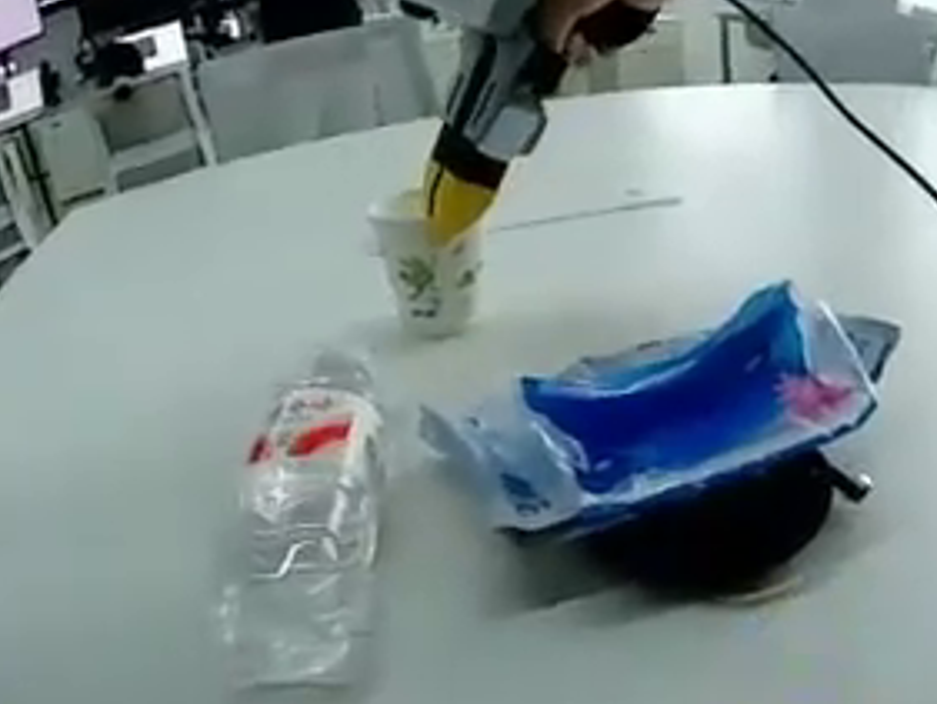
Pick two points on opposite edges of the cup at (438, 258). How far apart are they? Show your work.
Physical size ≈ 5.9 cm
Edge pixels: (386, 276), (478, 246)
Size in pixels = sqrt((478 - 386)^2 + (276 - 246)^2) = 97 px
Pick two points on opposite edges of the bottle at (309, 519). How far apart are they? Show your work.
Physical size ≈ 5.2 cm
Edge pixels: (237, 514), (374, 525)
Size in pixels = sqrt((374 - 237)^2 + (525 - 514)^2) = 137 px
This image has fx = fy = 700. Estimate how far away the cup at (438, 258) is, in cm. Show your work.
Depth = focal length * physical size / size in pixels = 700 * 5.9 / 97 = 42.6 cm
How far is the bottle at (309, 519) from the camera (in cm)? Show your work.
Depth = focal length * physical size / size in pixels = 700 * 5.2 / 137 = 26.6 cm
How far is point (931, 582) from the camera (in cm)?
21.9
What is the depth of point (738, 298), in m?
0.426
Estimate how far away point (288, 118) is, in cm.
122.2
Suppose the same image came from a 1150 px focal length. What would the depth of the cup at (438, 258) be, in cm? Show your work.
Depth = focal length * physical size / size in pixels = 1150 * 5.9 / 97 = 69.9 cm
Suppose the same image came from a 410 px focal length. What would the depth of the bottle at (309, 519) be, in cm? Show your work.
Depth = focal length * physical size / size in pixels = 410 * 5.2 / 137 = 15.6 cm
